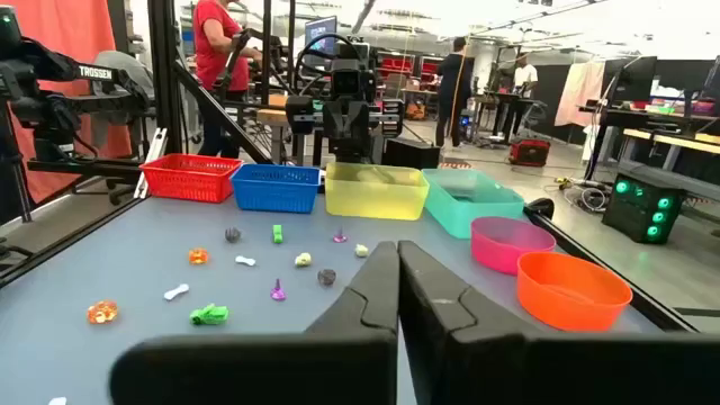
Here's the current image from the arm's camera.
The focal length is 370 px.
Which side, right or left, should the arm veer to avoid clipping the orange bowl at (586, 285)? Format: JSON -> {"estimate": "left"}
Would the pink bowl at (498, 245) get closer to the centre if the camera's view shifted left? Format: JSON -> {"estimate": "no"}
